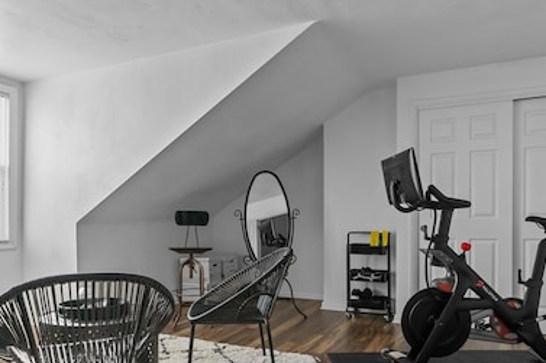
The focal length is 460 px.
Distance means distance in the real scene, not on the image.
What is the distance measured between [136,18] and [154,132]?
3.38ft

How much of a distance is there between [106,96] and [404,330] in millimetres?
3145

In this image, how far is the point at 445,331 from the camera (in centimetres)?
278

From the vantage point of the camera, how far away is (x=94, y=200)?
13.5 feet

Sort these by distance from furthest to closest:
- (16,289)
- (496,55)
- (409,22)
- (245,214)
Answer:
(245,214)
(496,55)
(409,22)
(16,289)

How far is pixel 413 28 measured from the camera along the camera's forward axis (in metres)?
3.52

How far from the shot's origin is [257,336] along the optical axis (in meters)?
3.79

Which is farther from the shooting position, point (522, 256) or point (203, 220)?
point (203, 220)

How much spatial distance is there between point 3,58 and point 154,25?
1.50 meters

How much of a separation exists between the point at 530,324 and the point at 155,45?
10.7ft

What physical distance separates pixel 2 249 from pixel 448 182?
14.0 ft

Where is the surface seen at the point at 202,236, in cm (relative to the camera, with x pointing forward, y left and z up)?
(599, 95, -74)

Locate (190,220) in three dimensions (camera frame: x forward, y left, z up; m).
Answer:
(5.00, 0.92, -0.44)

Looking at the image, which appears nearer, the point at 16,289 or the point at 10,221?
the point at 16,289

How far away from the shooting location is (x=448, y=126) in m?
4.51

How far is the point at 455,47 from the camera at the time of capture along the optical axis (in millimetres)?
3908

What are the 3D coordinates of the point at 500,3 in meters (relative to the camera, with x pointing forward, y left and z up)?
(3.16, -1.44, 1.12)

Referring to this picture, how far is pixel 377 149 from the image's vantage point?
195 inches

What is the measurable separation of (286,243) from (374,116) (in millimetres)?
1639

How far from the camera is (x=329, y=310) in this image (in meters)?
4.95

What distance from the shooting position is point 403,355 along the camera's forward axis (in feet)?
10.1

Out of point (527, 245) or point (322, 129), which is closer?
point (527, 245)

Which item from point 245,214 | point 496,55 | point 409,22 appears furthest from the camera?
point 245,214
